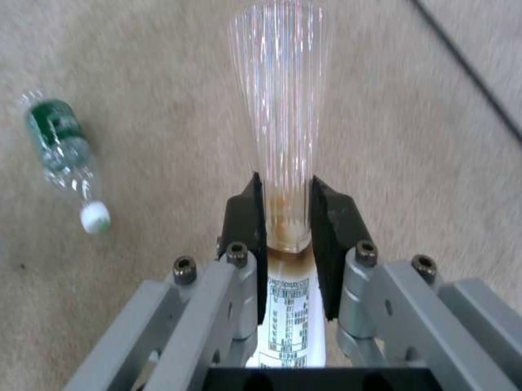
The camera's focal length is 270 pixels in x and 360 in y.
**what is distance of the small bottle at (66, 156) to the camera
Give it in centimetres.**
35.9 cm

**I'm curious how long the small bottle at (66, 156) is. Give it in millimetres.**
222 mm

